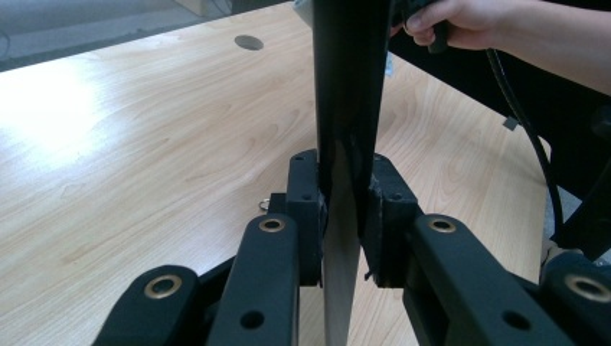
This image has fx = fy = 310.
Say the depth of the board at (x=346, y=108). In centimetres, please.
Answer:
approximately 7.5 centimetres
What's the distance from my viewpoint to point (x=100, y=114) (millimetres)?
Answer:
approximately 340 millimetres
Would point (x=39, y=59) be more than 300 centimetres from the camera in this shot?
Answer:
nope
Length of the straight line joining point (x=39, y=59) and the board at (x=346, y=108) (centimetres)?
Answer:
approximately 171.8 centimetres
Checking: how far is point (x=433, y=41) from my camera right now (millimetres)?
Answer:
approximately 392 millimetres
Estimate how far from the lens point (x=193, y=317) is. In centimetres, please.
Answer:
approximately 5.8 centimetres
